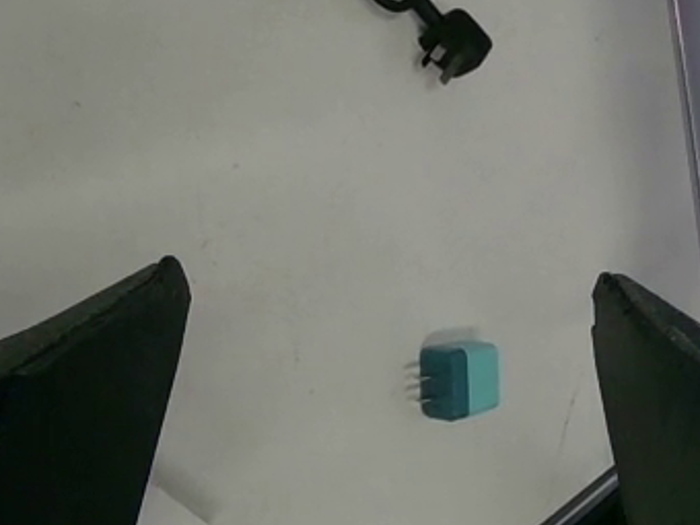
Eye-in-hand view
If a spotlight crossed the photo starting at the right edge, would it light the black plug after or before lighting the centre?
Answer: before
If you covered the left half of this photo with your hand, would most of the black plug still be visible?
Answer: yes
